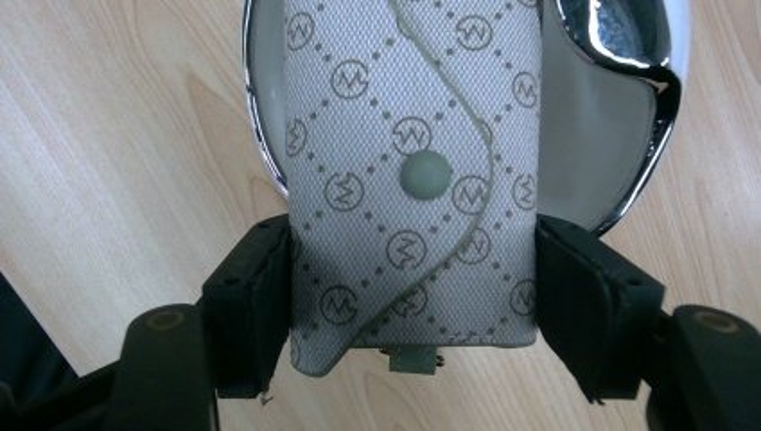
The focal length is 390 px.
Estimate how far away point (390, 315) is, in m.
0.08
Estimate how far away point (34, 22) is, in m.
0.18
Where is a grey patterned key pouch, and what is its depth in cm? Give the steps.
Location: (413, 169)
Endpoints: (289, 187), (535, 187)
Span in pixels = 535 - 289 = 246 px
Real span ~ 5.3 cm
Distance = focal length * real span / span in pixels = 390 * 5.3 / 246 = 8.4 cm
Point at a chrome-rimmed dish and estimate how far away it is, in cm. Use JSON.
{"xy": [648, 99], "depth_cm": 10.0}
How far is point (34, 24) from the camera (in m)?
0.18
